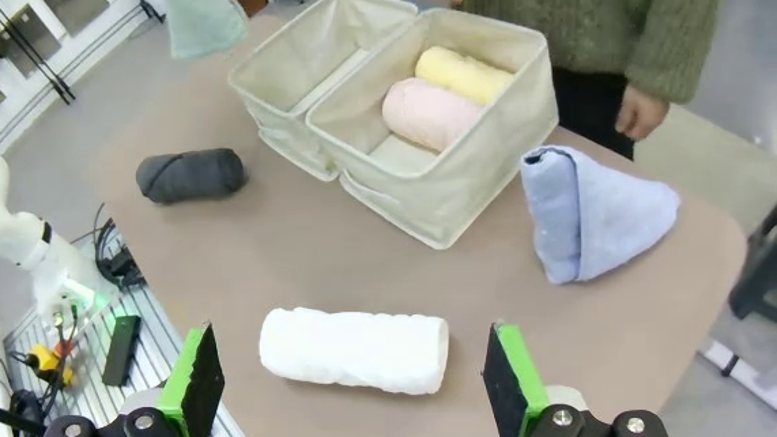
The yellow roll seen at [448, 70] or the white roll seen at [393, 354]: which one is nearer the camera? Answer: the white roll
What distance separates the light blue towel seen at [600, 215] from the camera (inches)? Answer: 17.6 inches
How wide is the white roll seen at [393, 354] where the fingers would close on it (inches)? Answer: 3.1 inches
